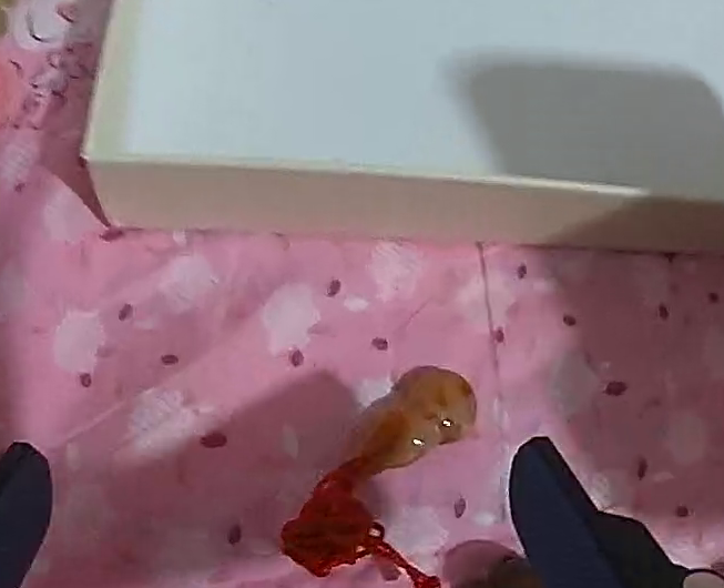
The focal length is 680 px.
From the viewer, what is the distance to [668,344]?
18.2 cm

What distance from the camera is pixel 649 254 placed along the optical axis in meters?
0.193

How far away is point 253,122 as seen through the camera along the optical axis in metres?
0.189

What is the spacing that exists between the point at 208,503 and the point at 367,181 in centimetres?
8.1

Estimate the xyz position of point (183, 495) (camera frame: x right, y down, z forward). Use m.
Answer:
(-0.039, 0.045, 0.146)

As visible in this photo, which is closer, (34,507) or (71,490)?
(34,507)

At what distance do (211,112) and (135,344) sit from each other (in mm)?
72

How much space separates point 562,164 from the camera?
20.1 centimetres

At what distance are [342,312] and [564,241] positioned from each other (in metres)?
0.065

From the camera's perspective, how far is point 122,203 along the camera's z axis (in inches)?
6.18

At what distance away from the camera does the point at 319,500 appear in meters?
0.143

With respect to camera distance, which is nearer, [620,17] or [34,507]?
[34,507]

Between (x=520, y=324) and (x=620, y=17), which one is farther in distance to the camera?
(x=620, y=17)

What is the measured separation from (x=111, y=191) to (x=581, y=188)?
0.112 m

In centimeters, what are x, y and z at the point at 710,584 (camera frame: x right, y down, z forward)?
(4.5, 3.6, 7.3)

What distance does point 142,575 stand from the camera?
0.136m

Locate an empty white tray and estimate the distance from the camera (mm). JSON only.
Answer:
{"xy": [167, 186], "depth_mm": 151}

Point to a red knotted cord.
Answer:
(330, 529)

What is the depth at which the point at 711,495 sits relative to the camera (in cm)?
16.6
